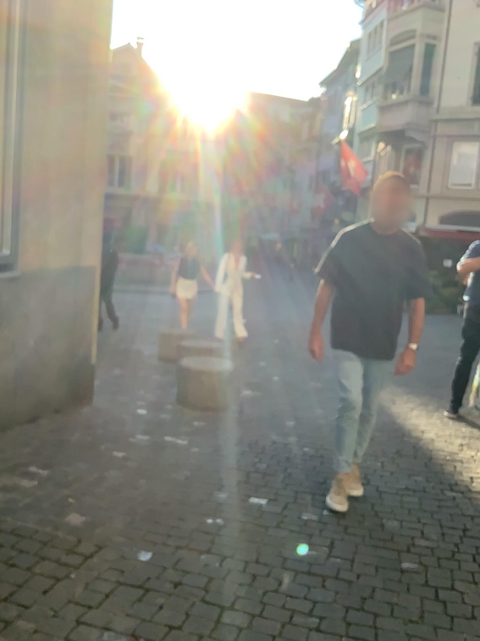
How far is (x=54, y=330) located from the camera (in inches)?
194

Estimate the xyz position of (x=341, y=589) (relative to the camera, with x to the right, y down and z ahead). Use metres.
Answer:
(0.41, 1.09, 2.73)

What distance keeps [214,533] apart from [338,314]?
1.38 meters

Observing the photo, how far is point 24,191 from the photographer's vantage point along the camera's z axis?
174 inches

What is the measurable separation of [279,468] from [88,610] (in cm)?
199

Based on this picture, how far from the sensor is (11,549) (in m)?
2.78

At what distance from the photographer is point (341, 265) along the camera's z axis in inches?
146

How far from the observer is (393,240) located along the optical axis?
374 cm

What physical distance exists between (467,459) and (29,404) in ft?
10.1

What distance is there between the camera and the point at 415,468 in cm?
440

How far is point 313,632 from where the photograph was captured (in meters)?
2.41

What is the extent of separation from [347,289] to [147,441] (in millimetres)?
1722

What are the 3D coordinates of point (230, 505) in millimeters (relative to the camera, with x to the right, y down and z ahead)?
(-50, 973, 3524)

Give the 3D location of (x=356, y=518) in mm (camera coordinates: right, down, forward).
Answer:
(612, 1034, 3498)

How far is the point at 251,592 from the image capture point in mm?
2645

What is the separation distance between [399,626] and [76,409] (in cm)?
309

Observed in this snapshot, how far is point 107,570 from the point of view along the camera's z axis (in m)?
2.70
